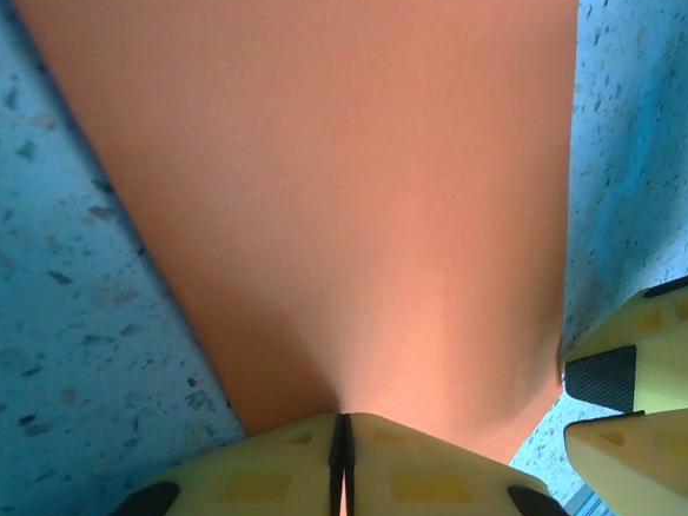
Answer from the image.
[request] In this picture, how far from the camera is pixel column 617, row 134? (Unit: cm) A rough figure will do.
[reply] around 13 cm
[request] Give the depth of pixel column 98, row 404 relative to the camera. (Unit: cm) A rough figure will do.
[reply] around 6 cm
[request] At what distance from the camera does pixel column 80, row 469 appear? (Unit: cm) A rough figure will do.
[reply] around 6 cm
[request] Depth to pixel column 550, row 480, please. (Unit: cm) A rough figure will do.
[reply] around 19 cm
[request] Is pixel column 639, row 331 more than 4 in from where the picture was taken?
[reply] yes
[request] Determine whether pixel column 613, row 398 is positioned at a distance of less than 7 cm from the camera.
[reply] no
